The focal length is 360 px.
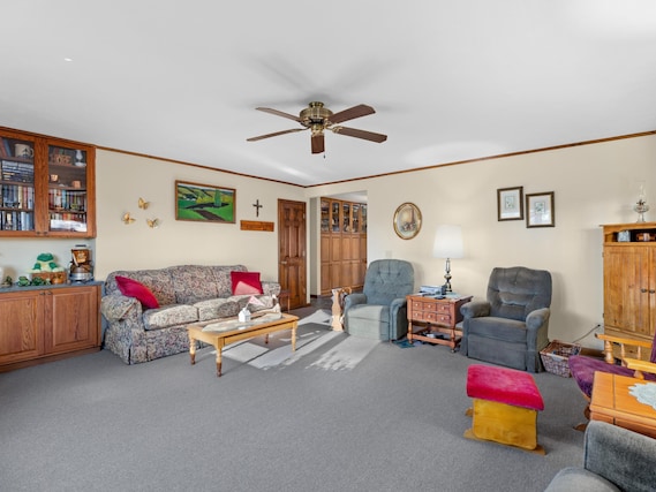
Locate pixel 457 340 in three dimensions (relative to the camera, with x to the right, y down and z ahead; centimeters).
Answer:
(165, 121, 454)

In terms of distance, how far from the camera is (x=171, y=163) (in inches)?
202

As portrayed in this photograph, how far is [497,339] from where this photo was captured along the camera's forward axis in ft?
12.3

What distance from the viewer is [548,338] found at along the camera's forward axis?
421 cm

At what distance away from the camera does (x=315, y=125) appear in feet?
9.87

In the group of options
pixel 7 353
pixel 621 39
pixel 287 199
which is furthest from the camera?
pixel 287 199

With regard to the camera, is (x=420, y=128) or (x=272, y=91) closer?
(x=272, y=91)

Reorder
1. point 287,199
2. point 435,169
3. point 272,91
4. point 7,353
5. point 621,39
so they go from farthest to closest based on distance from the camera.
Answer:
point 287,199 → point 435,169 → point 7,353 → point 272,91 → point 621,39

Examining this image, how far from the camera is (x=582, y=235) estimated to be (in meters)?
4.11

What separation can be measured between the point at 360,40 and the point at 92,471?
2.92 metres

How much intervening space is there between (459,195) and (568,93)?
2352mm

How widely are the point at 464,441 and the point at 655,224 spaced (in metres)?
2.70

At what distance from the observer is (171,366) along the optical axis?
374cm

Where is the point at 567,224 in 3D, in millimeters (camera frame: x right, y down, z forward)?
(2855, -261, 4216)

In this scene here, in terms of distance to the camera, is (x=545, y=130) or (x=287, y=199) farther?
(x=287, y=199)

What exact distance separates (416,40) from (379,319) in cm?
344

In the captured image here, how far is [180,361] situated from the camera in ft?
12.8

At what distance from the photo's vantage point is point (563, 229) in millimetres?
4248

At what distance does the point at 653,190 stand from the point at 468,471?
143 inches

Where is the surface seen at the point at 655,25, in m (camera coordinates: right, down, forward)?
(1.79, -1.20, 1.93)

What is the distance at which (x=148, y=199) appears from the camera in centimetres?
489

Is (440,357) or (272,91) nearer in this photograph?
(272,91)

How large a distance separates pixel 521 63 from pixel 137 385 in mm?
4003
